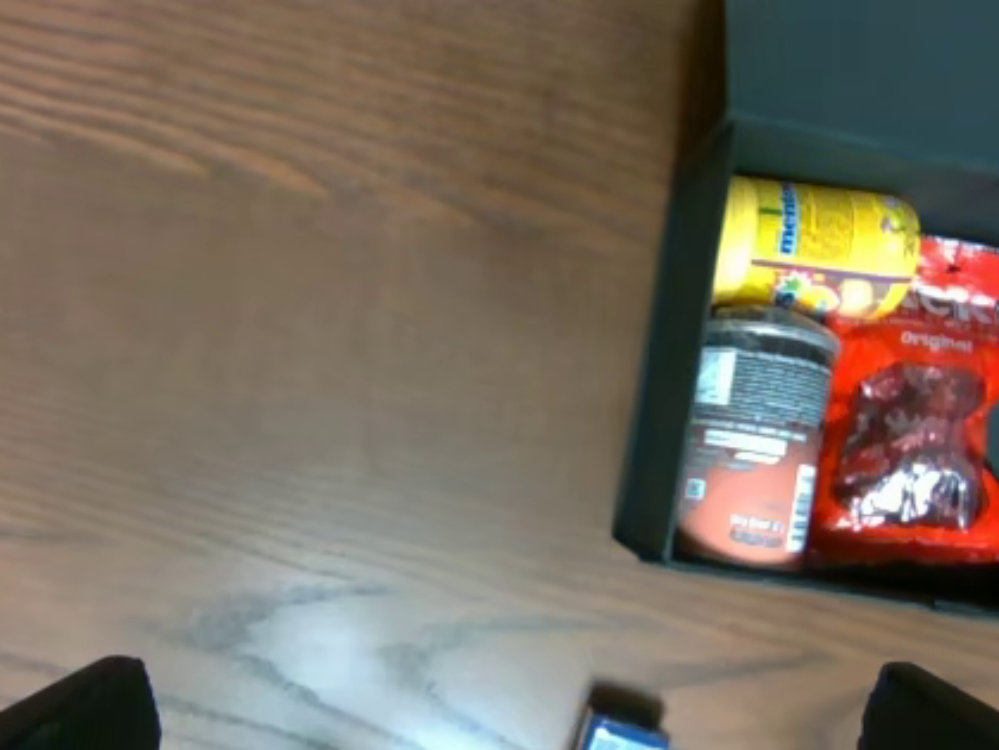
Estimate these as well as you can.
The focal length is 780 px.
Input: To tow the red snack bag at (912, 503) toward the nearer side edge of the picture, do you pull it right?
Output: Yes
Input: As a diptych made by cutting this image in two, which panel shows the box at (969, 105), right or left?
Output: Right
